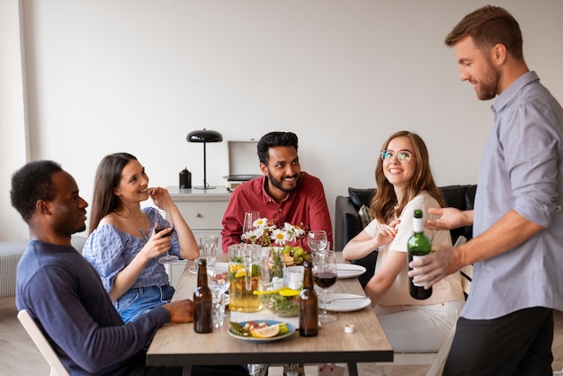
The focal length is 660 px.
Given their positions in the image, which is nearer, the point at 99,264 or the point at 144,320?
the point at 144,320

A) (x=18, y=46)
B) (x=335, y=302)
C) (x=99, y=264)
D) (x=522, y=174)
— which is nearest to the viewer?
(x=522, y=174)

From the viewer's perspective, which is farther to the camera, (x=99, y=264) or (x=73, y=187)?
(x=99, y=264)

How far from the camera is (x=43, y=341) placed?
188 cm

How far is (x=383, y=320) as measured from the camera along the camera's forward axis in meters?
2.73

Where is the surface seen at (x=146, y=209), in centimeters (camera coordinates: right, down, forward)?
(-65, 10, 315)

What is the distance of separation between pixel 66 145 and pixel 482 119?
3222mm

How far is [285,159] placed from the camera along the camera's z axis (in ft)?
10.9

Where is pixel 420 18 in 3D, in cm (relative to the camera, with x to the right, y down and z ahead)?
(106, -130, 503)

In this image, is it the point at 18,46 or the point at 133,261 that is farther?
the point at 18,46

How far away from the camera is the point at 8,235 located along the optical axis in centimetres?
509

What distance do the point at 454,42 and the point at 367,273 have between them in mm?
2524

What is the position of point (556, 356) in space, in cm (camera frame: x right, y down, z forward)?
(160, 98, 382)

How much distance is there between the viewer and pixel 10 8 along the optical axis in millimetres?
4785

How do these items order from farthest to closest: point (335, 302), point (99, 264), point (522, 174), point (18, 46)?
point (18, 46) → point (99, 264) → point (335, 302) → point (522, 174)

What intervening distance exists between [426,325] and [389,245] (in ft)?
1.21

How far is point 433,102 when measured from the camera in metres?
5.11

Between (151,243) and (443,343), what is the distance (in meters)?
1.20

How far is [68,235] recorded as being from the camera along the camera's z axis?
2.07m

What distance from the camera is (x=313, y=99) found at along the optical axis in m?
5.05

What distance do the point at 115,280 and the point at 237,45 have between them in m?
2.74

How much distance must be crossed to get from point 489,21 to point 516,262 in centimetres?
71

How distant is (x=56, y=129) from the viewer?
501 cm
